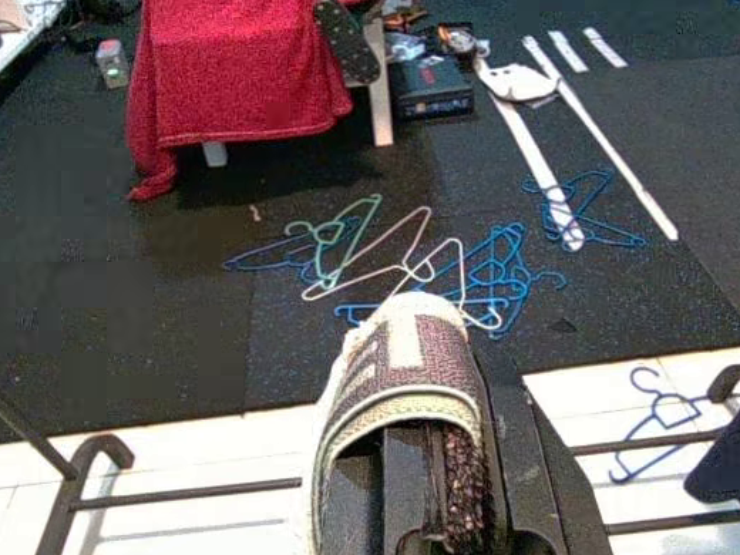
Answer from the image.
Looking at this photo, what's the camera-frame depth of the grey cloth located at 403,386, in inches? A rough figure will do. 3
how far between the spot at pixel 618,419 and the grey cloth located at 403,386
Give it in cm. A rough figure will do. 92
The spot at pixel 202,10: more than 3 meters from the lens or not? no
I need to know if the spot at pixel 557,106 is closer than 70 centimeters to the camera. no
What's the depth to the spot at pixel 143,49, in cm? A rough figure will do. 123
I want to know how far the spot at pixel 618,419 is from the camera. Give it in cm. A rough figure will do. 89
